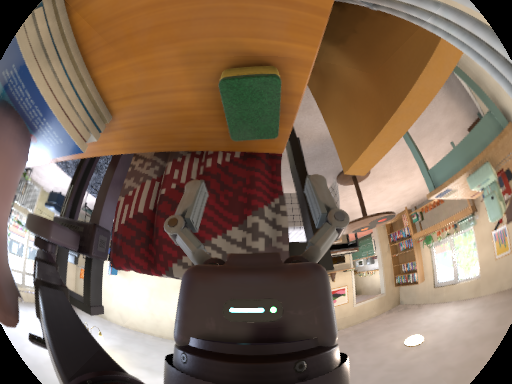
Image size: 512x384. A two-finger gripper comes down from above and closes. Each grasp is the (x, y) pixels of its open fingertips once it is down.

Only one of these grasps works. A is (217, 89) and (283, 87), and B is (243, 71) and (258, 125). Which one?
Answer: A

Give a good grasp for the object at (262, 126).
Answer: [[218, 104], [286, 100]]

